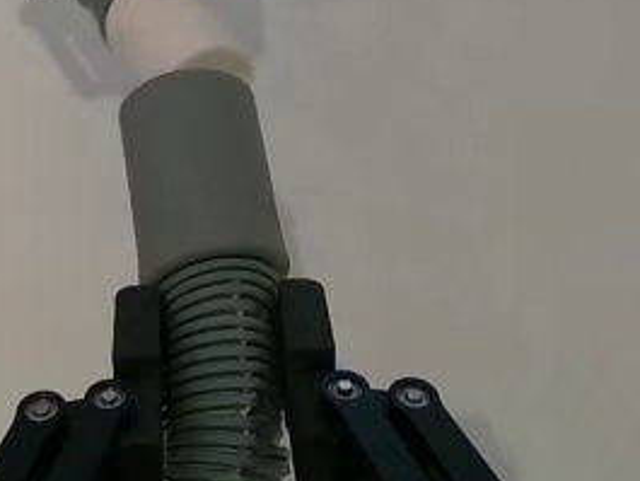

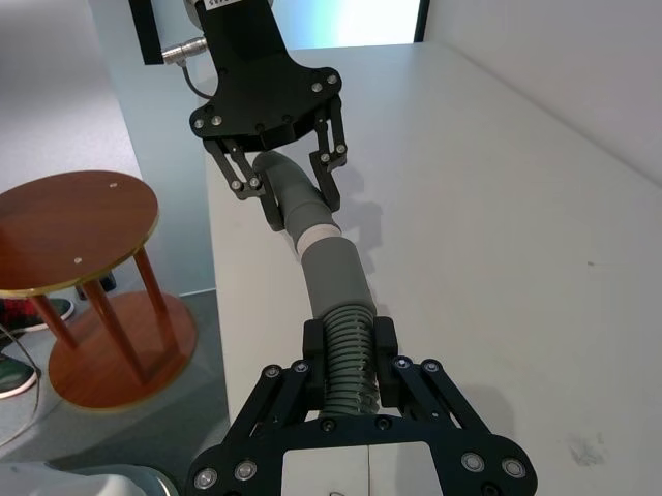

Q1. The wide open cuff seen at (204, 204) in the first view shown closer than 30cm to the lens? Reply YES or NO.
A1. YES

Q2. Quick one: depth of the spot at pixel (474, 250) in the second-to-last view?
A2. 34.3cm

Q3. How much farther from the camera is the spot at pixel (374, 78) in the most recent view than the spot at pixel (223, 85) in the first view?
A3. 50.6cm

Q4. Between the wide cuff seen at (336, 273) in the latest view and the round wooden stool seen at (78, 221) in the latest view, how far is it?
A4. 86.8cm

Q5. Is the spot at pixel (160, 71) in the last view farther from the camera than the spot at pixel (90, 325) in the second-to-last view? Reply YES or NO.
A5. YES

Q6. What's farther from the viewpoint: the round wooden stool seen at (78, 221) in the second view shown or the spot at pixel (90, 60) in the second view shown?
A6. The spot at pixel (90, 60) in the second view shown

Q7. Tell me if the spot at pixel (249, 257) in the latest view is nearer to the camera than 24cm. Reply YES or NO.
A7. NO

